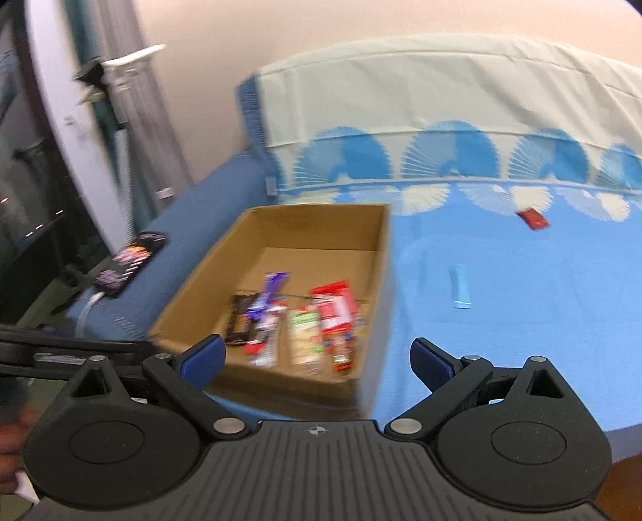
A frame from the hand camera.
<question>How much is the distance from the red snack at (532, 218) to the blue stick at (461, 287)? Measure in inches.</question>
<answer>11.6 in</answer>
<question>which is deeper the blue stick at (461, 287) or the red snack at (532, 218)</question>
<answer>The red snack</answer>
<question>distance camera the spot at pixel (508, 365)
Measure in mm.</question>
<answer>339 mm</answer>
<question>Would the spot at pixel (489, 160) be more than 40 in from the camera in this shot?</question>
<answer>No</answer>
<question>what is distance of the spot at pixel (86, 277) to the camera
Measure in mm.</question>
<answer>1167 mm</answer>
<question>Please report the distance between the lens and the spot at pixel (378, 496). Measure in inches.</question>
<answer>1.5 in</answer>
